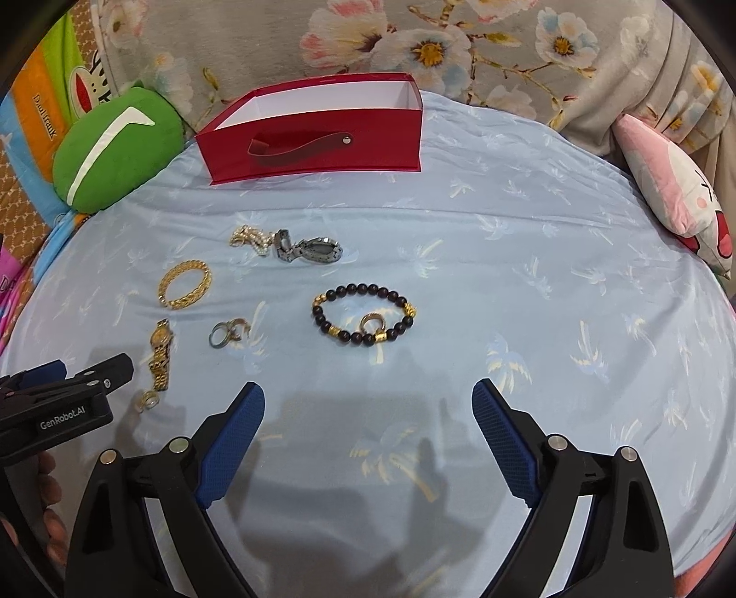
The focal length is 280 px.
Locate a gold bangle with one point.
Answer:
(185, 284)

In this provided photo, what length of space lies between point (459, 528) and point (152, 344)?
0.259 meters

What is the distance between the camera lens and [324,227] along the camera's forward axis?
0.888ft

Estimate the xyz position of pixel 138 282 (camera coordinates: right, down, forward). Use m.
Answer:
(-0.258, -0.030, 0.240)

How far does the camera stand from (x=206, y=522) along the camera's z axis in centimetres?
4.2

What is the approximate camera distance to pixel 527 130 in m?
0.440

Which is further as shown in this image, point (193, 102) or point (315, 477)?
point (193, 102)

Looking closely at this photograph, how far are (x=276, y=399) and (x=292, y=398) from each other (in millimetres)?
11

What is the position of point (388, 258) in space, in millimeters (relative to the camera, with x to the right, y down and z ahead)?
(16, -43, 242)

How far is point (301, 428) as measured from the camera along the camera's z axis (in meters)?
0.156

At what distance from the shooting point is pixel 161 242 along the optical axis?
282 millimetres

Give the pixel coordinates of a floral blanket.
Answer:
(460,46)

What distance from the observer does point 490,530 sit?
11.1cm

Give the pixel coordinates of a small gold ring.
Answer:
(150, 399)

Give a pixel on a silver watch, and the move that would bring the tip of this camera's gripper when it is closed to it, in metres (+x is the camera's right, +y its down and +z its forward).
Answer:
(313,250), offset (-0.050, -0.087, 0.111)

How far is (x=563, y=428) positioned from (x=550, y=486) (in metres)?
0.131

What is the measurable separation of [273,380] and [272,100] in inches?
22.55

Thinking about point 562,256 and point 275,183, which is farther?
point 275,183

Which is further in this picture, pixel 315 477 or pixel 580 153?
pixel 580 153

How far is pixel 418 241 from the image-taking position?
0.846 ft

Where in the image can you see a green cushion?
(115, 152)

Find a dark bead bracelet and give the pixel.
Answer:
(363,317)

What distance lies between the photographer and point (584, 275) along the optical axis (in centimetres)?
23.1
